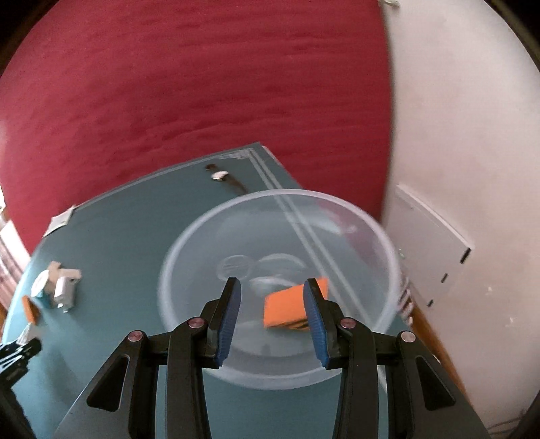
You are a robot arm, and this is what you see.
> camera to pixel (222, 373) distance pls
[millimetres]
110
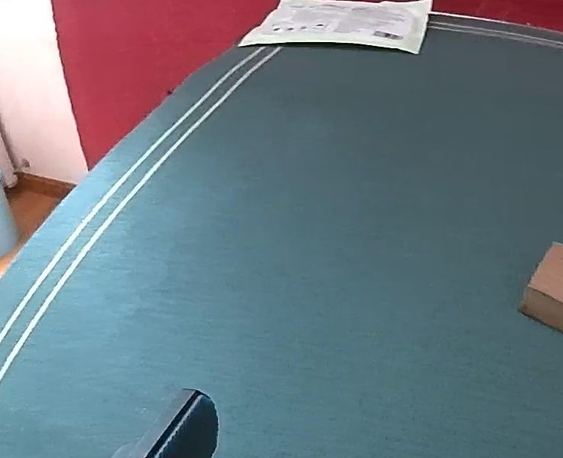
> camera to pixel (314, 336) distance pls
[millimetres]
162
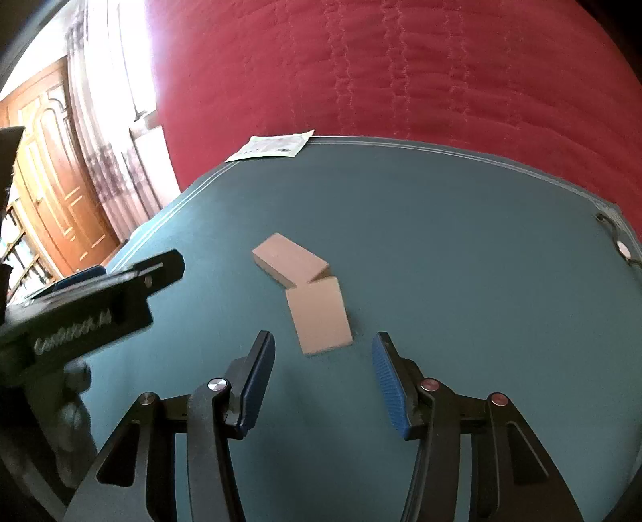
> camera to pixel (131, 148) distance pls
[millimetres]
1187
